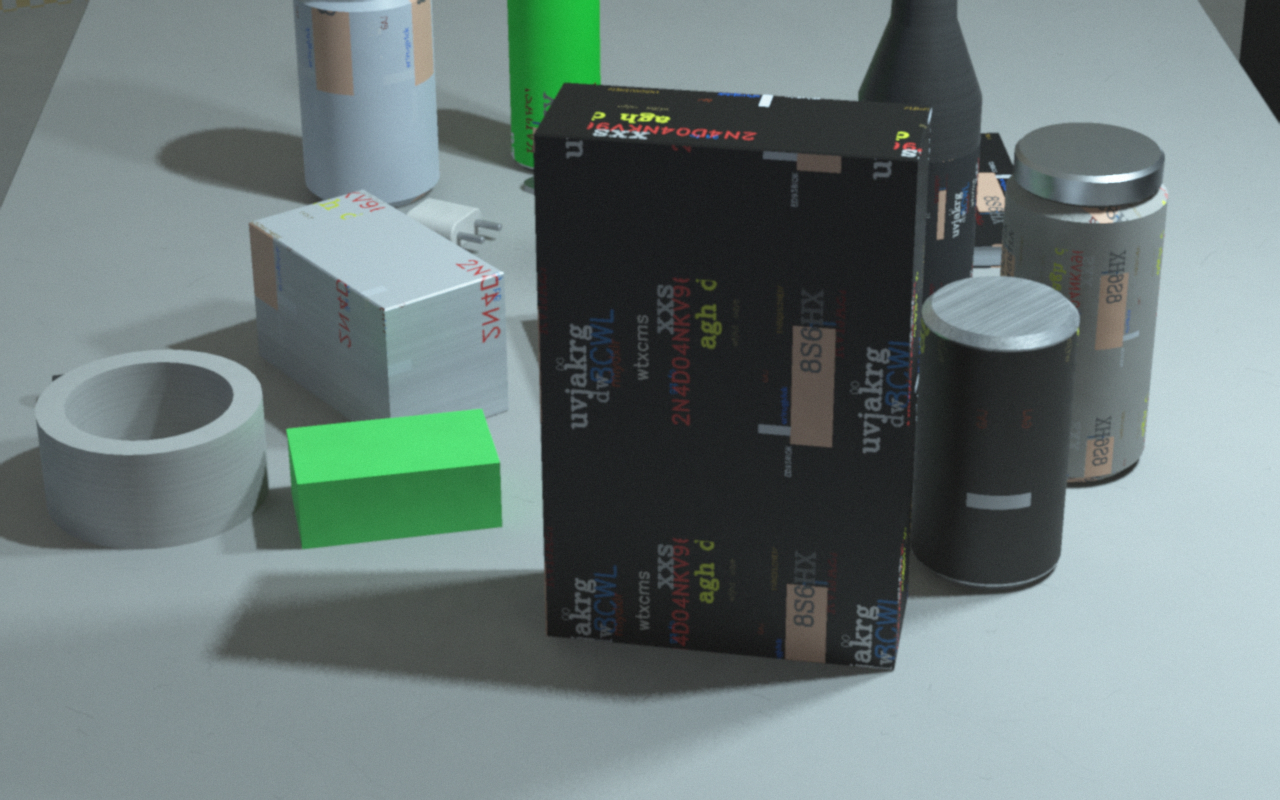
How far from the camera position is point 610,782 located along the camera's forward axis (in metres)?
1.029

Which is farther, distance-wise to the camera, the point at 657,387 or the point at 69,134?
the point at 69,134

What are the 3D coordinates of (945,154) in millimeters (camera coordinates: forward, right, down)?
(1274, 146, -117)

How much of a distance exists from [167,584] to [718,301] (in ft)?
0.959

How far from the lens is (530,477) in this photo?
48.81 inches

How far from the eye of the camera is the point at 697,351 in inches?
41.09

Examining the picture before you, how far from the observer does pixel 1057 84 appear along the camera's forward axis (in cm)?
167.7

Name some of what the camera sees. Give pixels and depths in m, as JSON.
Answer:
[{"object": "can", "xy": [993, 431], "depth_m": 1.111}, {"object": "jar", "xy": [1099, 263], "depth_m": 1.174}]

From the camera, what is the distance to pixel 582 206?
1024mm

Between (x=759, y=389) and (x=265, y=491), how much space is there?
284mm

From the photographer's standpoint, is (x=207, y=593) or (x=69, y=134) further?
(x=69, y=134)

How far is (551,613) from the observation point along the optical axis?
111.4 cm

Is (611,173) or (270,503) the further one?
(270,503)

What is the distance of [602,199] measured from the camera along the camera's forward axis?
1.021 metres

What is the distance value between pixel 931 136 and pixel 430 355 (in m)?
0.259

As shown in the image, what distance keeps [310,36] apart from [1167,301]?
1.595 feet

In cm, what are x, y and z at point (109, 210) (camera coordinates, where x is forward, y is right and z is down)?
(151.3, -30.1, -10.7)

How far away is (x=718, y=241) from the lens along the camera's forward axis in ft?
3.347
